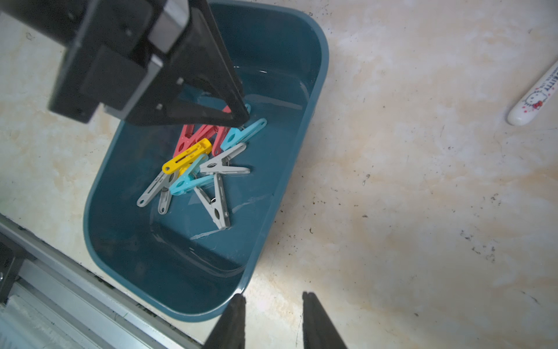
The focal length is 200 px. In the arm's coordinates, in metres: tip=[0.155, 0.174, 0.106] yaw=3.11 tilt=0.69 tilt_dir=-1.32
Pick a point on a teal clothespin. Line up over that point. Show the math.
Teal clothespin: pixel (237, 136)
Spot straight below the gripper: (299, 258)
Gap right in the picture ≈ -0.065 m
Gap up in the picture ≈ 0.118 m
Picture right, in the arm's axes = (cos(yaw), sin(yaw)) = (cos(3.11), sin(3.11)) = (-1.000, 0.032)
Picture up, in the arm's axes = (-sin(yaw), cos(yaw)) = (-0.032, -1.000)
Move = gap right * picture right + gap up * picture up = -0.065 * (-1.000, 0.032) + 0.118 * (-0.032, -1.000) = (0.061, -0.120) m
Goal = tip + move = (0.155, 0.174) + (0.061, -0.120) = (0.216, 0.054) m
Distance to move = sqrt(0.061^2 + (-0.120)^2) = 0.135 m
Lined up already (within 0.02 m)? 0.135 >= 0.02, so no
